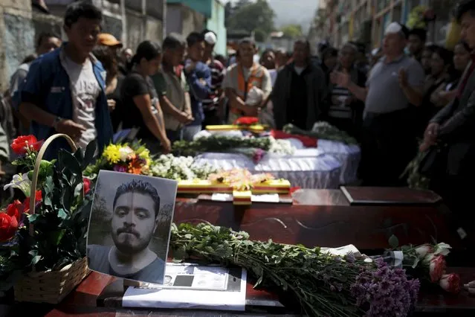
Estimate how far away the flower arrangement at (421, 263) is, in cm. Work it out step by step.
Endpoints: (384, 251), (460, 287)
Actual size: about 30.5 cm
Size in the image = sqrt((460 - 384)^2 + (287 - 251)^2) = 84 px
Focal length: about 450 px
Depth = focal length * actual size / size in the image = 450 * 30.5 / 84 = 163.4 cm
